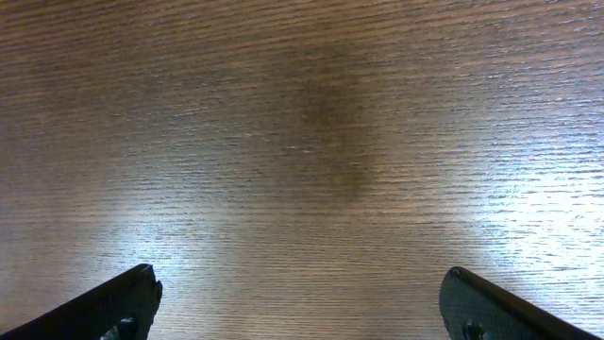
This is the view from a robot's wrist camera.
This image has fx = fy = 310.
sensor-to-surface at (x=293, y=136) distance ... 132mm
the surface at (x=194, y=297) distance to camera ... 173mm
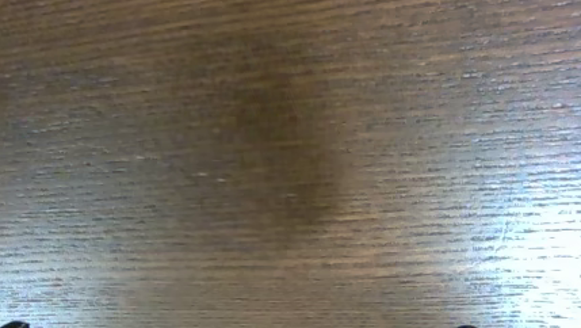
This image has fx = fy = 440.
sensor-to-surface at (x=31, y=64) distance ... 128mm
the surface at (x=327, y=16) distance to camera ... 122mm
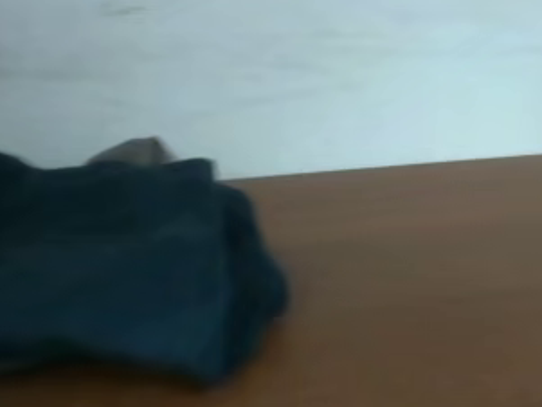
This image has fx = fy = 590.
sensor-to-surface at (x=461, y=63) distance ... 603mm
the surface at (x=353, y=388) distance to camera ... 347mm
